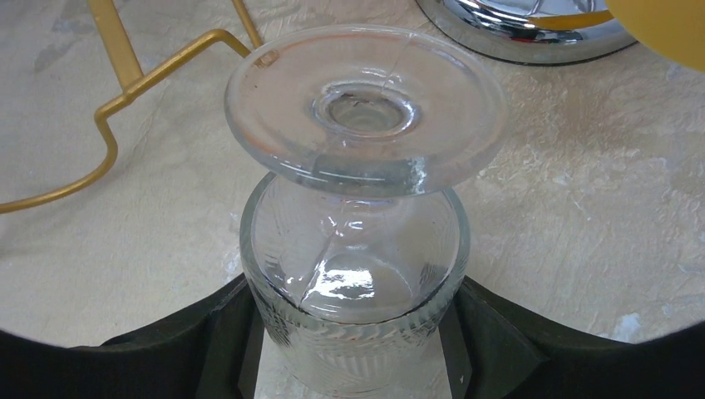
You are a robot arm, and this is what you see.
The distance from the camera to pixel [629, 89] exceeds that to pixel [535, 326] by 8 centimetres.
In terms of distance to the camera, between pixel [608, 306] and pixel [366, 350] the larger belongs to pixel [608, 306].
From the camera's viewpoint, the closer of pixel [214, 307] and pixel [227, 78] is pixel [214, 307].
The z-distance from the camera to pixel [298, 312] is 9 centimetres.
